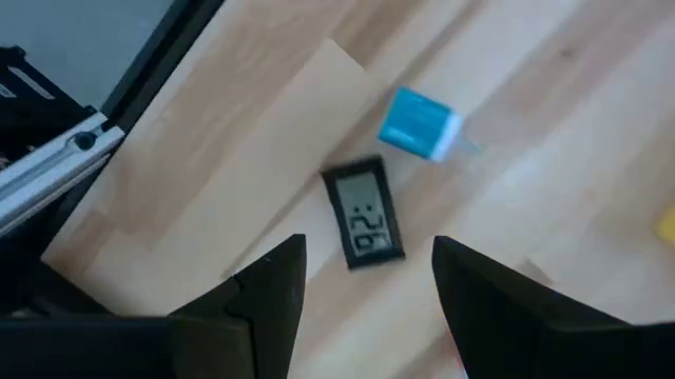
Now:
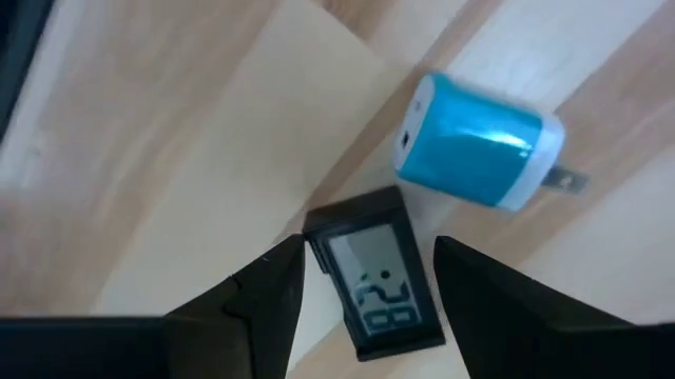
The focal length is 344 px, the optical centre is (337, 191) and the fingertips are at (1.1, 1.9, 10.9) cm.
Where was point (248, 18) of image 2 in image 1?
[302, 54]
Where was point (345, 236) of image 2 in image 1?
[345, 179]
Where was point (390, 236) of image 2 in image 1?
[373, 181]
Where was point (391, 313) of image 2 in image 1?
[372, 237]
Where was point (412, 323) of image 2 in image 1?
[385, 245]
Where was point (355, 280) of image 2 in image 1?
[350, 212]
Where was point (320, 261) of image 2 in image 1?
[329, 196]
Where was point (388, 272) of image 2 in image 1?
[371, 206]
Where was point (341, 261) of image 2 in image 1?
[342, 197]
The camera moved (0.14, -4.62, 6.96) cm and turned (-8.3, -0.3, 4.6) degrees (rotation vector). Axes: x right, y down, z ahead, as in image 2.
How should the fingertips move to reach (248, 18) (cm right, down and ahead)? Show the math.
In image 1: (302, 54)
Lens distortion: small
Corrected for the turn = (302, 54) rotated by (8.3, 0.3, -4.6) degrees = (288, -4)
Shift in x = 288 - 248 = 40 px
Pixels from centre = 288 - 337 = -49 px
Depth = (focal length * move right - pixels from centre * move ahead) / shift = (344 * 0.14 - (-49) * 6.96) / 40 = (48.16 - (-341.04)) / 40 = 389.2 / 40 = 9.7 cm
Right of the camera = (x - centre x) * depth / focal length = (248 - 337) * 9.7 / 344 = -2.5 cm
Down from the camera = (y - centre y) * depth / focal length = (18 - 191) * 9.7 / 344 = -4.9 cm
From the fingertips = (right, down, depth) - fingertips = (-2.5, -4.9, 9.7) - (1.1, 1.9, 10.9) = (-3.6, -6.8, -1.2) cm
Would the fingertips close on that exact spot? no
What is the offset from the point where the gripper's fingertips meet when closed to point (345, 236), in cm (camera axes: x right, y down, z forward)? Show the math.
In image 1: (345, 179)
Lens distortion: small
Corrected for the turn = (345, 179) rotated by (8.3, 0.3, -4.6) degrees = (344, 128)
Shift in y = 128 - 236 = -108 px
Pixels from centre = 128 - 191 = -63 px
Depth = (focal length * move down - pixels from centre * move ahead) / shift = (344 * (-4.62) - (-63) * 6.96) / (-108) = (-1589.28 - (-438.48)) / (-108) = -1150.8 / (-108) = 10.7 cm
Right of the camera = (x - centre x) * depth / focal length = (345 - 337) * 10.7 / 344 = 0.2 cm
Down from the camera = (y - centre y) * depth / focal length = (236 - 191) * 10.7 / 344 = 1.4 cm
From the fingertips = (right, down, depth) - fingertips = (0.2, 1.4, 10.7) - (1.1, 1.9, 10.9) = (-0.9, -0.5, -0.2) cm
Would the fingertips close on that exact spot? yes
